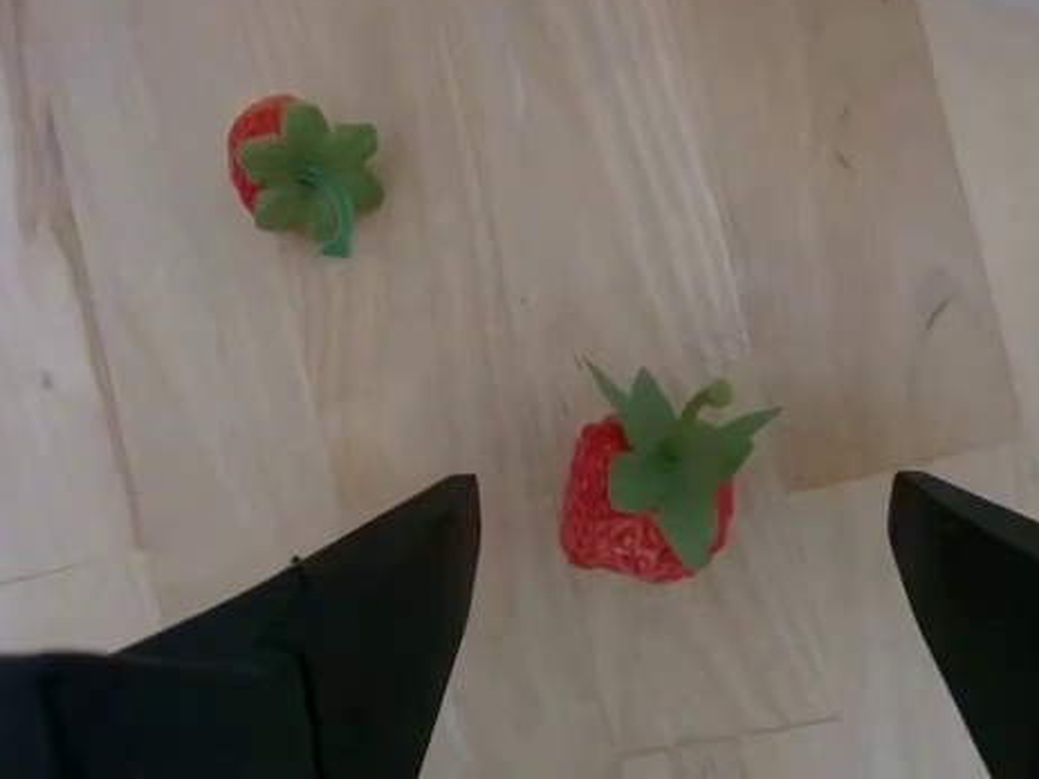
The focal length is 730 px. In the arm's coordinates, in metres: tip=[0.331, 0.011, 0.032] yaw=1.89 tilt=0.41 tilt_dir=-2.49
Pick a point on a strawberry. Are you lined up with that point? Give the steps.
Strawberry: pixel (633, 539)
Spot straight below the gripper: (691, 474)
Gap right in the picture ~ -0.009 m
Gap up in the picture ~ -0.010 m
Picture right, in the arm's axes = (cos(yaw), sin(yaw)) = (cos(1.89), sin(1.89)) = (-0.314, 0.949)
Picture up, in the arm's axes = (-sin(yaw), cos(yaw)) = (-0.949, -0.314)
Move = gap right * picture right + gap up * picture up = -0.009 * (-0.314, 0.949) + (-0.010) * (-0.949, -0.314) = (0.012, -0.005) m
New position = tip + move = (0.331, 0.011) + (0.012, -0.005) = (0.343, 0.006) m
Length of the move = sqrt(0.012**2 + (-0.005)**2) = 0.013 m
Lined up (within 0.02 m)? 0.013 < 0.02, so yes
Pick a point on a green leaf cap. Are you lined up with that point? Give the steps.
Green leaf cap: pixel (304, 165)
Spot straight below the gripper: (691, 474)
Gap right in the picture ~ -0.076 m
Gap up in the picture ~ 0.061 m
Picture right, in the arm's axes = (cos(yaw), sin(yaw)) = (cos(1.89), sin(1.89)) = (-0.314, 0.949)
Picture up, in the arm's axes = (-sin(yaw), cos(yaw)) = (-0.949, -0.314)
Move = gap right * picture right + gap up * picture up = -0.076 * (-0.314, 0.949) + 0.061 * (-0.949, -0.314) = (-0.034, -0.091) m
New position = tip + move = (0.331, 0.011) + (-0.034, -0.091) = (0.297, -0.080) m
Length of the move = sqrt((-0.034)**2 + (-0.091)**2) = 0.097 m
Lined up (within 0.02 m)? 0.097 >= 0.02, so no
